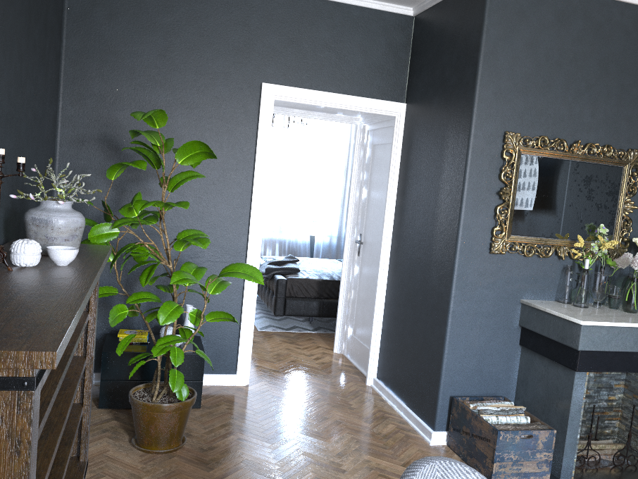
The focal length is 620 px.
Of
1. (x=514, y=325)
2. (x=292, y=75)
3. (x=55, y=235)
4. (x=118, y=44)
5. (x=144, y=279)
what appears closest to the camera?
(x=55, y=235)

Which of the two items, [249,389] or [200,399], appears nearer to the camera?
[200,399]

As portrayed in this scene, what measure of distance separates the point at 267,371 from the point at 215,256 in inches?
45.6

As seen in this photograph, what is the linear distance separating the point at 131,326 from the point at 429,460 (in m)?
3.21

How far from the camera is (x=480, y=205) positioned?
3907 mm

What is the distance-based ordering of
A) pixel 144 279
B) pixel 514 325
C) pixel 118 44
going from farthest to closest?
pixel 118 44 → pixel 514 325 → pixel 144 279

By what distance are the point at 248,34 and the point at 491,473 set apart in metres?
3.34

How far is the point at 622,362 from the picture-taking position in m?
3.60

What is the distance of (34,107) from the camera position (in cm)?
345

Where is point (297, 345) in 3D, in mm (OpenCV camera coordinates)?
(-210, 1039, 6116)

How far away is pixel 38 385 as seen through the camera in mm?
1428

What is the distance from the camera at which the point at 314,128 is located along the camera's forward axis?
370 inches

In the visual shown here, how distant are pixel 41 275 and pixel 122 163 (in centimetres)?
126

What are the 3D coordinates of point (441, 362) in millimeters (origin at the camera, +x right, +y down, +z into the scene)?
(788, 788, 3976)

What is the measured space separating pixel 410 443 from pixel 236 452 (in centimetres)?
112

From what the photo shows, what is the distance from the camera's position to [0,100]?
8.85 feet

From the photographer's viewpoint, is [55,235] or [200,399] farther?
[200,399]

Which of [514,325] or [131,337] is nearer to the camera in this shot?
[131,337]

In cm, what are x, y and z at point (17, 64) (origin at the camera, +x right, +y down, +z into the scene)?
(-141, -82, 297)

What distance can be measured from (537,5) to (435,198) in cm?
135

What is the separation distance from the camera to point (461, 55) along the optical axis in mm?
4029

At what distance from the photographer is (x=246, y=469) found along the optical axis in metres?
3.41

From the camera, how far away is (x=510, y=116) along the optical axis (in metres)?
3.89
